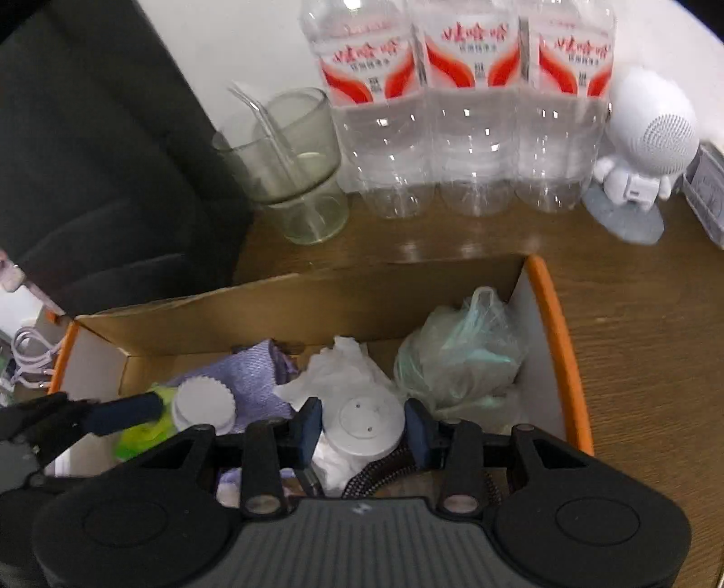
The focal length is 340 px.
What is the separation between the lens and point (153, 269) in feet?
0.747

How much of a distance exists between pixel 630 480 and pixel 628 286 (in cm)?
19.5

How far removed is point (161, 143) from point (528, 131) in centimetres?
25.1

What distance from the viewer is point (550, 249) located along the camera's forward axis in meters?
0.213

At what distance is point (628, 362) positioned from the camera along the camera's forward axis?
0.530ft

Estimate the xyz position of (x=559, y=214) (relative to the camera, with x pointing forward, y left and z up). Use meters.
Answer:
(0.226, -0.157, 0.090)

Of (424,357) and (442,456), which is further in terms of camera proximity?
(424,357)

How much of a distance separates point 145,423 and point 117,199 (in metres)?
0.146

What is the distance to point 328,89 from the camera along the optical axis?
0.164 meters

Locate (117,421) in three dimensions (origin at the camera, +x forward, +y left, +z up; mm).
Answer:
(153, 145, -56)

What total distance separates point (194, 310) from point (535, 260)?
18.1cm

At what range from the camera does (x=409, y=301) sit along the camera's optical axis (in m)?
0.164

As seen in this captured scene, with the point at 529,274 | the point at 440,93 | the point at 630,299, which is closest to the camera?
the point at 529,274

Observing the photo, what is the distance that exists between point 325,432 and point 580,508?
0.128 metres

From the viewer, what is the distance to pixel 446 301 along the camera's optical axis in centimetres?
16.0

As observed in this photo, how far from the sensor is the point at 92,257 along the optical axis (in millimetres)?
217

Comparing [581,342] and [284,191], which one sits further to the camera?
[284,191]

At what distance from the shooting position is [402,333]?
19.0cm

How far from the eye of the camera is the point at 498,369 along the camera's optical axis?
0.404 feet

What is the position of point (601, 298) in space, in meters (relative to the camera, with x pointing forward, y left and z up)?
(0.186, -0.161, 0.019)

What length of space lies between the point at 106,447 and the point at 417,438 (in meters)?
0.223

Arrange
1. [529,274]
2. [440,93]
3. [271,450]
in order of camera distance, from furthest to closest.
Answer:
[440,93], [529,274], [271,450]

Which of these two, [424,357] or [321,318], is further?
[321,318]
